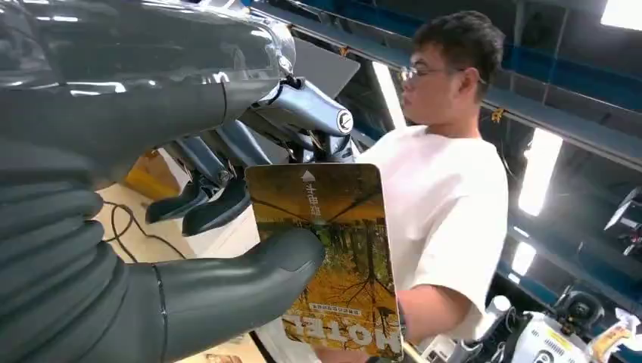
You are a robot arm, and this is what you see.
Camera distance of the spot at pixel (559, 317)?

approximately 1.73 m

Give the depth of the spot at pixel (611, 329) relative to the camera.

approximately 1.55 m

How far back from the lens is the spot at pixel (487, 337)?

approximately 1.82 m

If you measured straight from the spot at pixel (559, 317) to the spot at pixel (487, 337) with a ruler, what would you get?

approximately 0.38 m

